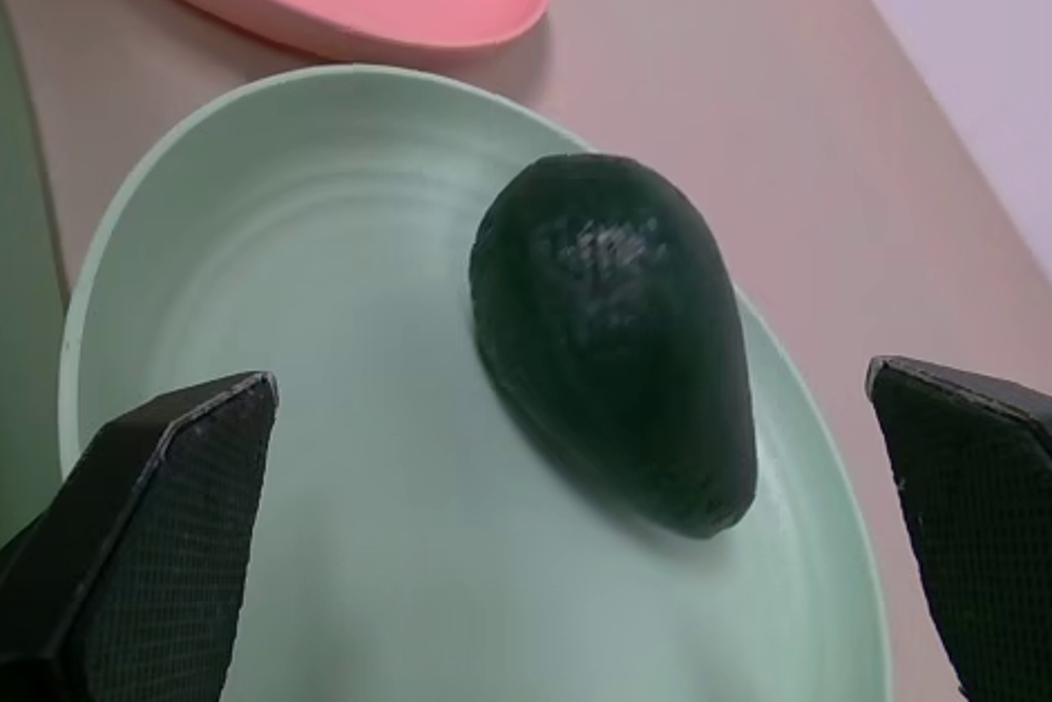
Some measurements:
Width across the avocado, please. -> About 54 mm.
